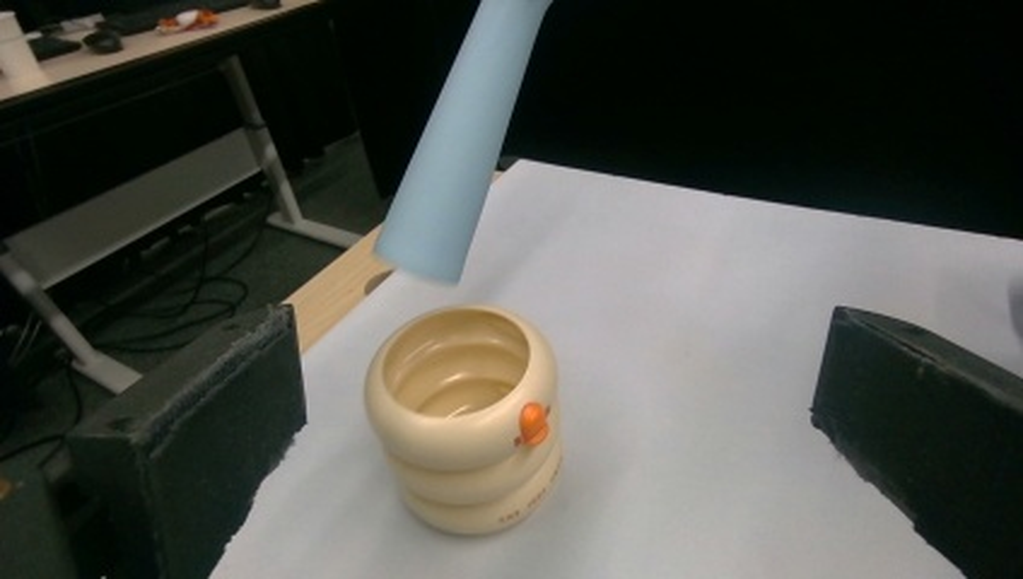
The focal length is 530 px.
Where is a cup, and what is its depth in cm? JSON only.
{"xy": [464, 471], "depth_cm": 25.8}
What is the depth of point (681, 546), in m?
0.288
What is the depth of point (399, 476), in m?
0.283
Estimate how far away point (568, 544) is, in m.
0.294
